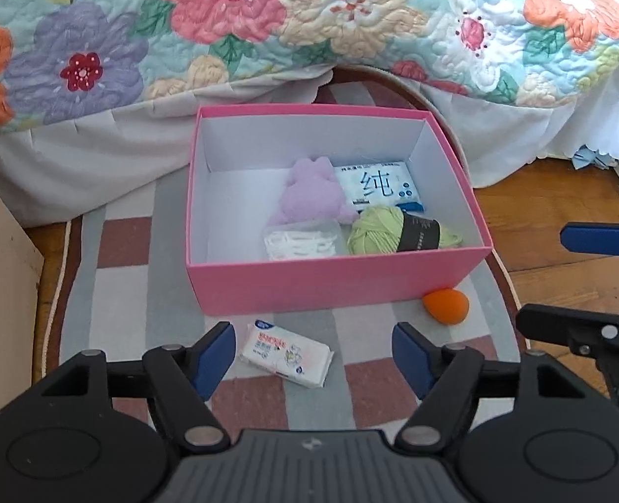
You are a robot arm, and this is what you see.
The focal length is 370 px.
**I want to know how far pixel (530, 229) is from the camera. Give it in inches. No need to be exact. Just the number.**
20

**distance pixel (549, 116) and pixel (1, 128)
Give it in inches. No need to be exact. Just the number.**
27

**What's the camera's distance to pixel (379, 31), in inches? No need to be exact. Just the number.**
13

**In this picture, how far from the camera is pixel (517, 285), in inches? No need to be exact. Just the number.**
18

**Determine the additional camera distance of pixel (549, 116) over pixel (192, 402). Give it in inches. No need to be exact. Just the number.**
14

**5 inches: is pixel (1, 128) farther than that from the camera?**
Yes.

